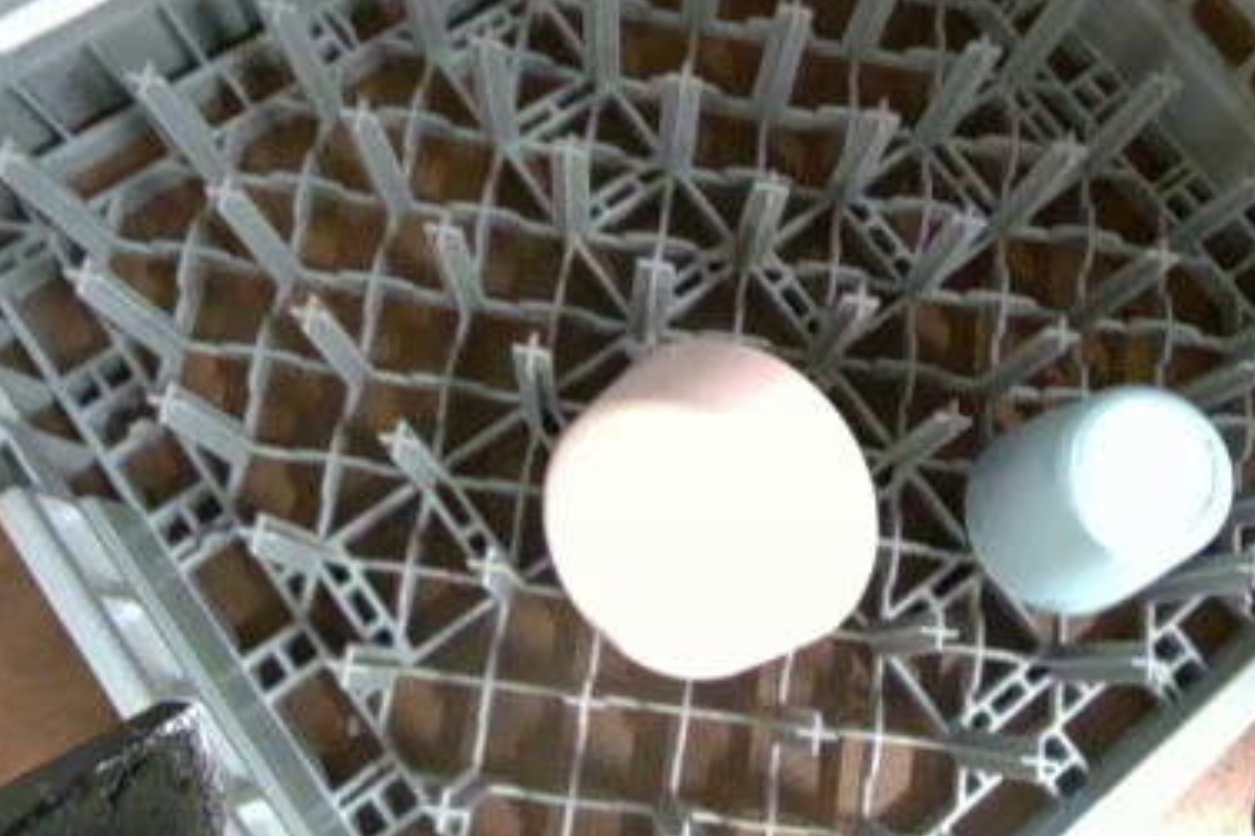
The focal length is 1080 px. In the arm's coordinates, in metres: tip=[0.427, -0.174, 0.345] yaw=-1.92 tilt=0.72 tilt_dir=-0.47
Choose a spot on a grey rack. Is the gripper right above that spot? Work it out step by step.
Grey rack: pixel (580, 68)
Going straight down, the gripper lands at: (630, 703)
Gap right in the image: about -0.031 m
Gap up in the image: about 0.276 m
Image right, in the arm's axes = (cos(yaw), sin(yaw)) = (cos(-1.92), sin(-1.92)) = (-0.342, -0.940)
Image up, in the arm's axes = (-sin(yaw), cos(yaw)) = (0.940, -0.342)
Move = gap right * image right + gap up * image up = -0.031 * (-0.342, -0.940) + 0.276 * (0.940, -0.342) = (0.270, -0.065) m
Target = tip + move = (0.427, -0.174) + (0.270, -0.065) = (0.697, -0.239) m
Length of the move = sqrt(0.270^2 + (-0.065)^2) = 0.278 m
Lined up (within 0.02 m)? 0.278 >= 0.02, so no
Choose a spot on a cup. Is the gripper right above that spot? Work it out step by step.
Cup: pixel (1106, 477)
Going straight down, the gripper lands at: (630, 703)
Gap right in the image: about 0.146 m
Gap up in the image: about 0.071 m
Image right, in the arm's axes = (cos(yaw), sin(yaw)) = (cos(-1.92), sin(-1.92)) = (-0.342, -0.940)
Image up, in the arm's axes = (-sin(yaw), cos(yaw)) = (0.940, -0.342)
Move = gap right * image right + gap up * image up = 0.146 * (-0.342, -0.940) + 0.071 * (0.940, -0.342) = (0.017, -0.162) m
Target = tip + move = (0.427, -0.174) + (0.017, -0.162) = (0.444, -0.336) m
Length of the move = sqrt(0.017^2 + (-0.162)^2) = 0.163 m
Lined up (within 0.02 m)? 0.163 >= 0.02, so no
